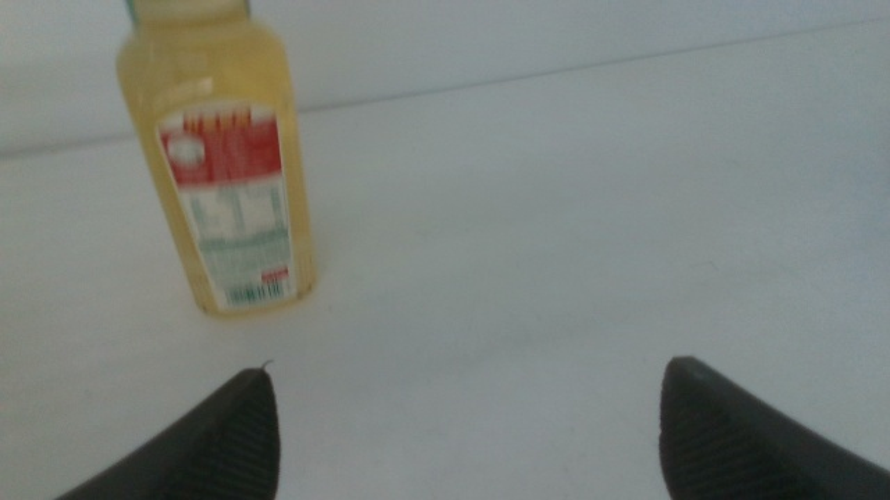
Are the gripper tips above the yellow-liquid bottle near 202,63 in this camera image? No.
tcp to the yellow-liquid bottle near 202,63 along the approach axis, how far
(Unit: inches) 5.1 inches more.
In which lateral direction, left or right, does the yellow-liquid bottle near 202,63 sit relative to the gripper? Pretty sure it's left.
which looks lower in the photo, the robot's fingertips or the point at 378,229 In the photo, the robot's fingertips appear lower than the point at 378,229.
